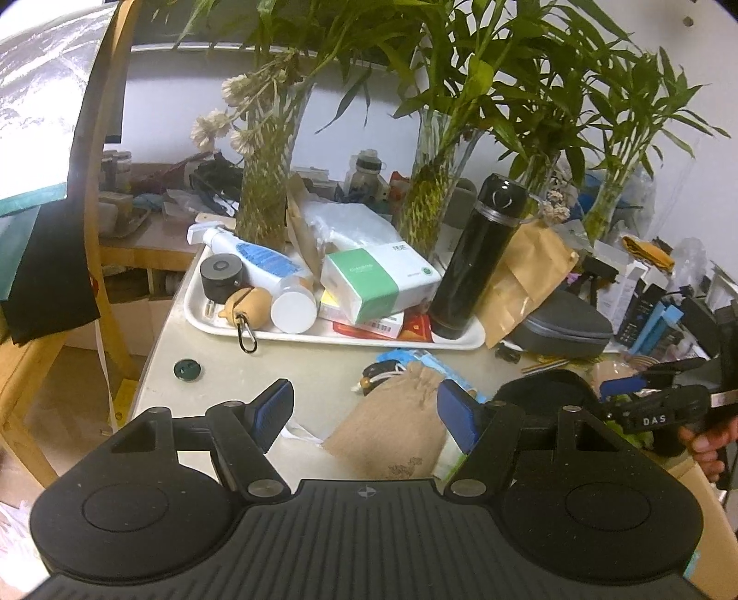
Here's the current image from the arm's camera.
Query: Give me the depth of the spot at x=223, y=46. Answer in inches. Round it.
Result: 26 inches.
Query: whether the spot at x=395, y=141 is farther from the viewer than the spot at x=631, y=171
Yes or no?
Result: Yes
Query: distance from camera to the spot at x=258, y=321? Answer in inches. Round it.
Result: 15 inches from the camera.
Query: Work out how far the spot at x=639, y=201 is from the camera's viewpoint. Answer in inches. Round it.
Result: Depth: 40 inches.
